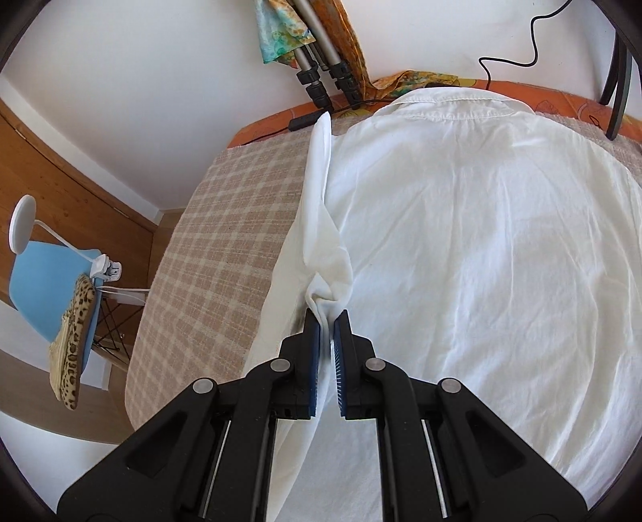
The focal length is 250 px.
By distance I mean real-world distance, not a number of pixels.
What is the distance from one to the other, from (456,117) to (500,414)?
0.803 ft

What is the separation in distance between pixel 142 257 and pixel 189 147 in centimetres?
95.2

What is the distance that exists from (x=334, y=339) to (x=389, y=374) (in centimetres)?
3.4

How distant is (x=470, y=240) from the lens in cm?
14.1

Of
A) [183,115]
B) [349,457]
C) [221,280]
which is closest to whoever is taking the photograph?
[349,457]

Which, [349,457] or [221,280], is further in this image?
[221,280]

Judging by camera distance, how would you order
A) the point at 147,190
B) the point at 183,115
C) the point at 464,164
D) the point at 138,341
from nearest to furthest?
the point at 464,164 < the point at 138,341 < the point at 183,115 < the point at 147,190

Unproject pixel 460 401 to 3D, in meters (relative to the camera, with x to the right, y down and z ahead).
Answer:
(0.044, 0.047, 0.058)

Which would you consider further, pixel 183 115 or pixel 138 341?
pixel 183 115

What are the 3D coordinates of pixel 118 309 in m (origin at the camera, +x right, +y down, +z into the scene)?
(-0.663, 0.183, 0.591)

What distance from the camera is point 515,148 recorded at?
14.2cm

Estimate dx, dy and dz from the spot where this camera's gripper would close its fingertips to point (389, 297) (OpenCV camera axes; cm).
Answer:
(4.4, -0.8, 2.8)

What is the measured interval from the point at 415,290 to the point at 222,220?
0.855ft

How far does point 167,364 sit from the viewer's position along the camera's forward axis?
25.0 centimetres

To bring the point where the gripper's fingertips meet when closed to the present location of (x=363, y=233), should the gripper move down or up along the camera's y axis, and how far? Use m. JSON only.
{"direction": "up", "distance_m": 0.052}

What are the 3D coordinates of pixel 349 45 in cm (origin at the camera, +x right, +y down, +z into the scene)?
(3.3, -23.6, 20.3)

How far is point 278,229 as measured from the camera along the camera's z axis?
0.244m

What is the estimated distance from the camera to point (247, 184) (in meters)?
0.317

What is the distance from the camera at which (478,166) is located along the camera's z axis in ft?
0.508

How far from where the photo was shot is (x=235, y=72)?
0.316m

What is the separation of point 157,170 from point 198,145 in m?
0.395

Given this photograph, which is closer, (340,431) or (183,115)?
(340,431)

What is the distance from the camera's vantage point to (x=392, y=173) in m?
0.193

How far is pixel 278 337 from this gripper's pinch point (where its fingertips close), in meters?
0.031

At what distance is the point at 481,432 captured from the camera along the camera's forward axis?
46mm

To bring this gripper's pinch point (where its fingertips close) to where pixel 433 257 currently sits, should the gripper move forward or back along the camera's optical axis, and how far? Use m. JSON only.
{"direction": "forward", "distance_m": 0.022}

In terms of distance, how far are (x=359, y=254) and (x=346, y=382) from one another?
11.4 cm
